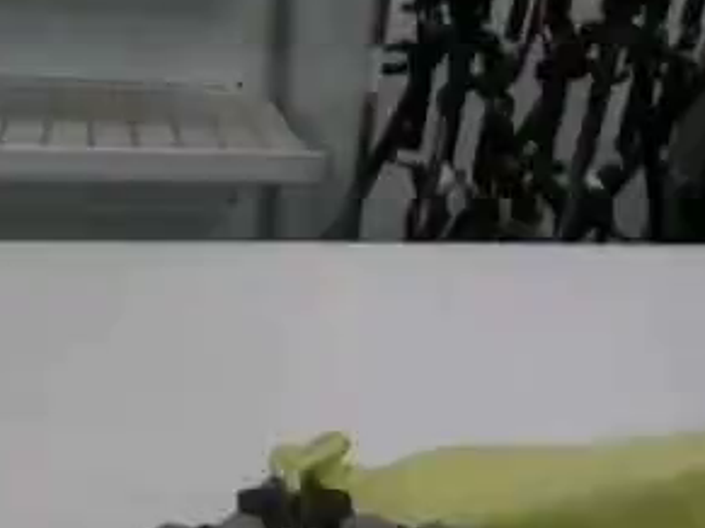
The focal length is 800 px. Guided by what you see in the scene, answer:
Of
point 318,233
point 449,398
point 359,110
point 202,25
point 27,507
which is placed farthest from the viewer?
point 202,25

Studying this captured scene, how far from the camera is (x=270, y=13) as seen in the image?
1.326m

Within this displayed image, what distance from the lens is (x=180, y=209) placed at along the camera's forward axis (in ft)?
4.515

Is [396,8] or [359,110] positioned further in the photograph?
[396,8]

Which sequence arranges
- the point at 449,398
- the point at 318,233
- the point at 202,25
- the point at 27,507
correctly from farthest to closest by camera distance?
the point at 202,25 > the point at 318,233 > the point at 449,398 > the point at 27,507

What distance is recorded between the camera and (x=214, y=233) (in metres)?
1.412

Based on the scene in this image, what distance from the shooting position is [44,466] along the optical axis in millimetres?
333

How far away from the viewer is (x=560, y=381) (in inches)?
18.59

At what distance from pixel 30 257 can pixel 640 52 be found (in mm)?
1135

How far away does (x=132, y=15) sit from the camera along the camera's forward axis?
4.200ft

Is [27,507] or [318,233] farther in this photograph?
[318,233]

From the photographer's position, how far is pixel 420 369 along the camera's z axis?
463 mm

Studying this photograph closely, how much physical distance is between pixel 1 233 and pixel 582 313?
3.425 ft

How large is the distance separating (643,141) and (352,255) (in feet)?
3.446

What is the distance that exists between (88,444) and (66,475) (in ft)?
0.077

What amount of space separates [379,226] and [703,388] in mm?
1056

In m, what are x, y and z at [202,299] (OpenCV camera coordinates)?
(-0.097, 0.023, 0.503)

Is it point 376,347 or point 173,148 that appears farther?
point 173,148

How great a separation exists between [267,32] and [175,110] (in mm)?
239

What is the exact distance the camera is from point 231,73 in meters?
1.362

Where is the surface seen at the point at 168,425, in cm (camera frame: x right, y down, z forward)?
(-9.0, 7.8, 37.6)

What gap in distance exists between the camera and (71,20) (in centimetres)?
125.2

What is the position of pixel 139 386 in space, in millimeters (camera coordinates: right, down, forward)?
(-111, 64, 403)
